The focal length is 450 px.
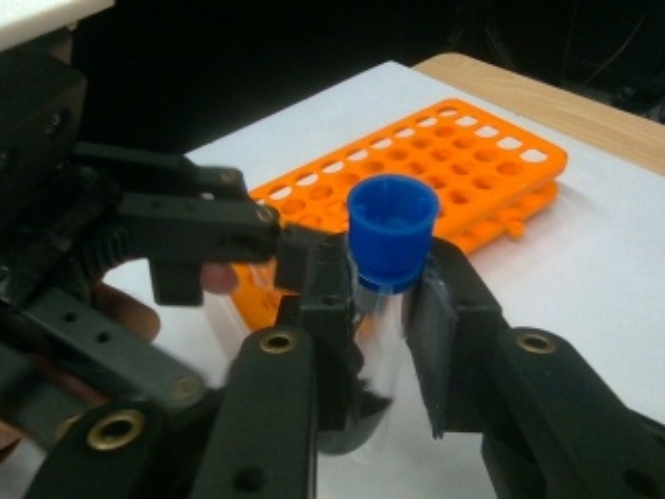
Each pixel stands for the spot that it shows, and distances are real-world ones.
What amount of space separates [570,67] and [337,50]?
74.5cm

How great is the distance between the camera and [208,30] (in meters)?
0.943

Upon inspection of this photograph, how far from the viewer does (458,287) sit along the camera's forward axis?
81 mm

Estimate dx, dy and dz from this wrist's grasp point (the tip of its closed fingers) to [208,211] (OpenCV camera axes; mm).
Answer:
(-49, -18, 31)

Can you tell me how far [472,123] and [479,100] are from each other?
11.8cm

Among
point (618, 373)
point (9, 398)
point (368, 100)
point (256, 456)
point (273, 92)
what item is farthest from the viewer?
point (273, 92)

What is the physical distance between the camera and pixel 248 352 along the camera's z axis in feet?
0.224

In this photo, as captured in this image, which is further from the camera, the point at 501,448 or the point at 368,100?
the point at 368,100

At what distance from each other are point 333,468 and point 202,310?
0.149 meters

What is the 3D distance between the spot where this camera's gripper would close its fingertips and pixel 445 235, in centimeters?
17.8

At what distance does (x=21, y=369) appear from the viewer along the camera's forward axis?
0.097 meters

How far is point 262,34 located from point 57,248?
106.1cm

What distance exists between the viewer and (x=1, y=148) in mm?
111

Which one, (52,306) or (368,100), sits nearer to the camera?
(52,306)

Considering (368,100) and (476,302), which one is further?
(368,100)

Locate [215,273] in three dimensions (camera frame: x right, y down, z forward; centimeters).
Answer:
(-4.7, 1.0, 18.2)

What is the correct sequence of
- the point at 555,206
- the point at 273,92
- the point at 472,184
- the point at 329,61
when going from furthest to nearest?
the point at 329,61, the point at 273,92, the point at 555,206, the point at 472,184

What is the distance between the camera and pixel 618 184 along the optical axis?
346 millimetres

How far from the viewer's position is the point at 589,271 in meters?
0.293

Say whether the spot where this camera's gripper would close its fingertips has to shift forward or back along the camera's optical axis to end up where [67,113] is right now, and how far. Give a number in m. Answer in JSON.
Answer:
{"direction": "forward", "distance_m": 0.019}

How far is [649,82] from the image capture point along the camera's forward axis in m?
1.373

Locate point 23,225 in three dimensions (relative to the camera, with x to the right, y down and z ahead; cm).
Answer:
(-8.4, -0.7, 12.3)

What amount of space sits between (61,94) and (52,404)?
0.082 m

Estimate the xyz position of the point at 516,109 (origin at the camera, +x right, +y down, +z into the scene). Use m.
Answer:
(0.197, -0.150, 0.479)

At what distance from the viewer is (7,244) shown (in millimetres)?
117

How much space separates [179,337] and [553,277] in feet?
0.837

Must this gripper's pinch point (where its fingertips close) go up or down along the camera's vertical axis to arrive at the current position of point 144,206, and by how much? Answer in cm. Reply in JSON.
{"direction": "up", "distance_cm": 2.0}
